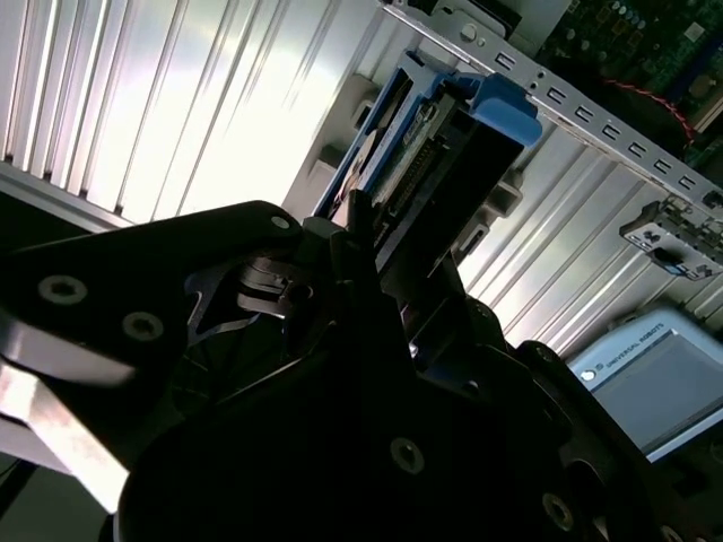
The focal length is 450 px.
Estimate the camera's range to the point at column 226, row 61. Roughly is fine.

0.42 metres

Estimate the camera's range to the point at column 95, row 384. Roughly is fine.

0.07 metres

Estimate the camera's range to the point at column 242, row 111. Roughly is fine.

0.44 metres

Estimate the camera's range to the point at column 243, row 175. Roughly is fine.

0.47 metres

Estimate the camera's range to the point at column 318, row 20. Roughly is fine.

0.40 metres

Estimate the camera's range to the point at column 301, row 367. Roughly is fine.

0.08 metres

